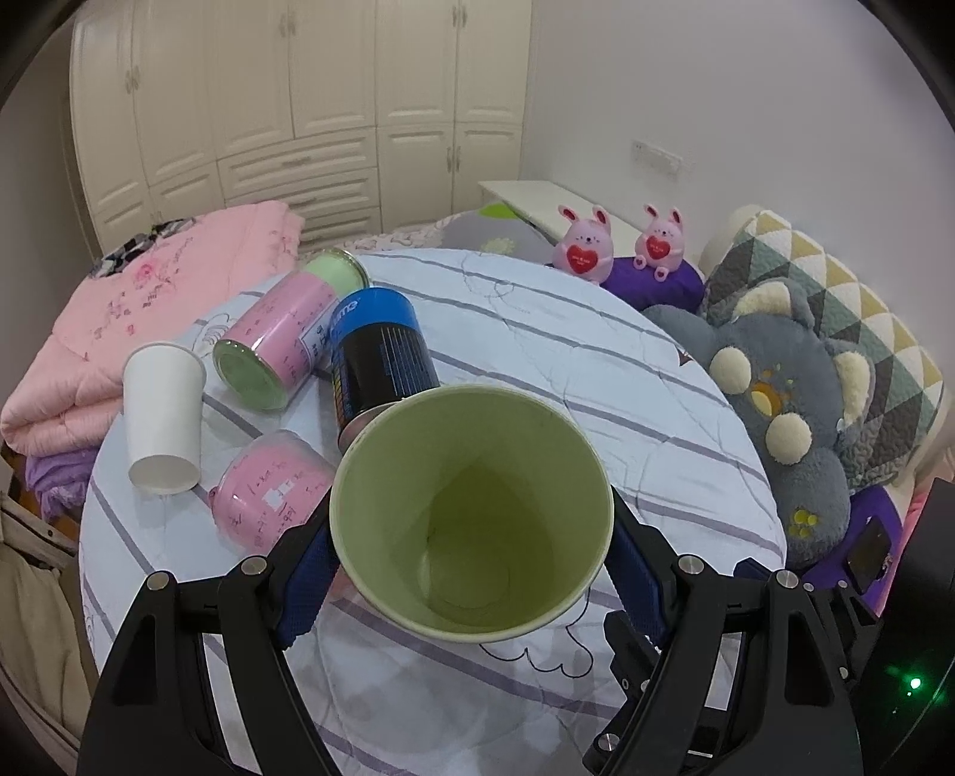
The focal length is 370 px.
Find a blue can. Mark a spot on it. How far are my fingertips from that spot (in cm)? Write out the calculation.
Where the fingertips would meet: pixel (468, 488), depth ≈ 13.1 cm
Blue can: pixel (382, 362), depth ≈ 19.3 cm
Forward = object depth - fingertip depth = 19.3 - 13.1 = 6.2 cm
Right of the fingertips ≈ -4.6 cm
Down from the fingertips ≈ -5.1 cm
Total distance = √(forward² + right² + down²) = √(6.2² + (-4.6)² + (-5.1)²) = 9.3 cm
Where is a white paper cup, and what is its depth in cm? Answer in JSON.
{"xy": [164, 378], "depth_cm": 17.8}
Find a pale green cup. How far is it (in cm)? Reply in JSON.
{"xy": [472, 502], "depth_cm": 14.4}
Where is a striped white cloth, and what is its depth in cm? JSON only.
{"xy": [396, 701], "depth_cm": 12.2}
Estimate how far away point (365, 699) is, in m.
0.121
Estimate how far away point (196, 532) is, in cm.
16.8
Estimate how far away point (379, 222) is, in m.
1.733
